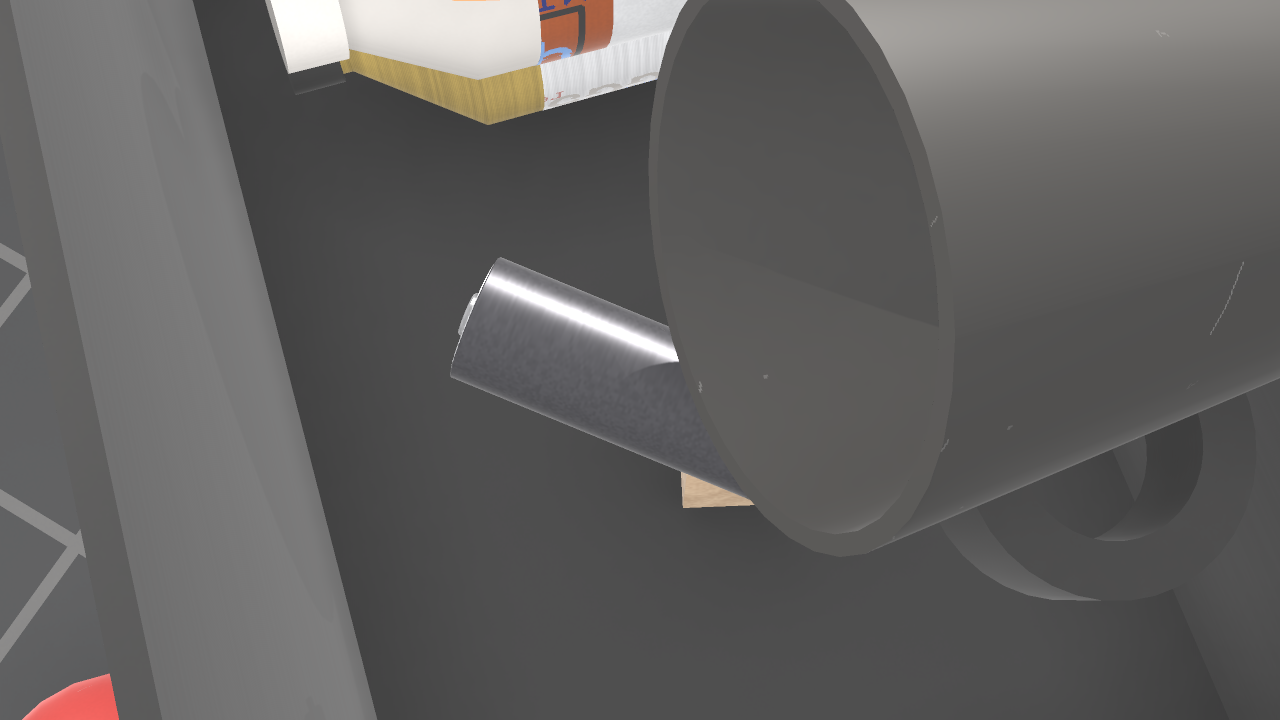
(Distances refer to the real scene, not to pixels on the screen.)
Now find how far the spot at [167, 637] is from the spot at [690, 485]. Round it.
I get 0.21 metres.

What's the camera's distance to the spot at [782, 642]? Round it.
0.40 metres from the camera.

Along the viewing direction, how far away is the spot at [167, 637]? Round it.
It's about 0.19 metres away.

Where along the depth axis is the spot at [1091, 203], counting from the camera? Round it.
Maybe 0.19 metres.

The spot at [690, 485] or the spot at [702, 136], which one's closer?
The spot at [702, 136], it seems.

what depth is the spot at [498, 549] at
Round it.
The camera is 0.40 metres from the spot at [498, 549].

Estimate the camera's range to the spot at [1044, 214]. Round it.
Somewhere near 0.19 metres.

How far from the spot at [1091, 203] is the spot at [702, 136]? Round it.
I'd say 0.07 metres.

